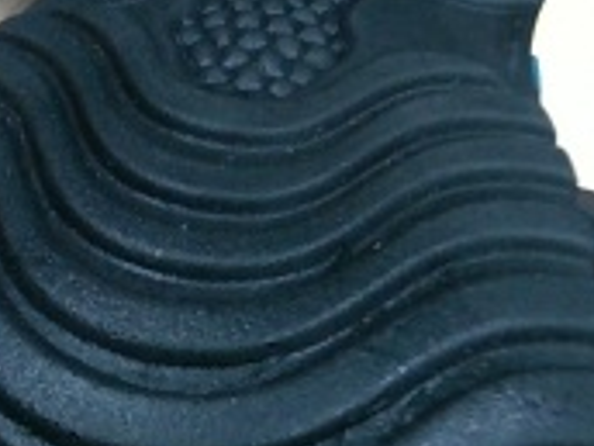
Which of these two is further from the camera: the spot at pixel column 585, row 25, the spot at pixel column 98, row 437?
The spot at pixel column 585, row 25.

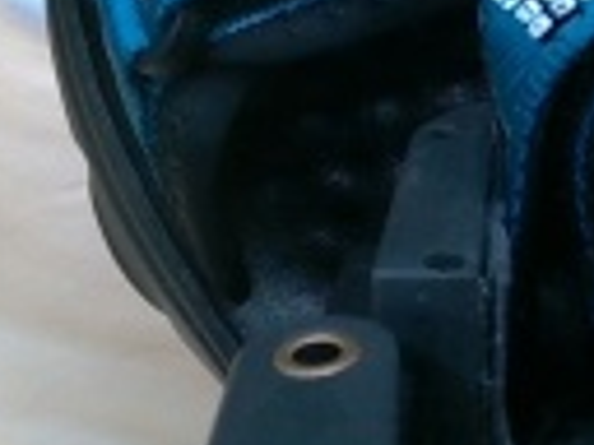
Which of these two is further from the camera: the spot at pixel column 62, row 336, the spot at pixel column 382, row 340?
The spot at pixel column 62, row 336.

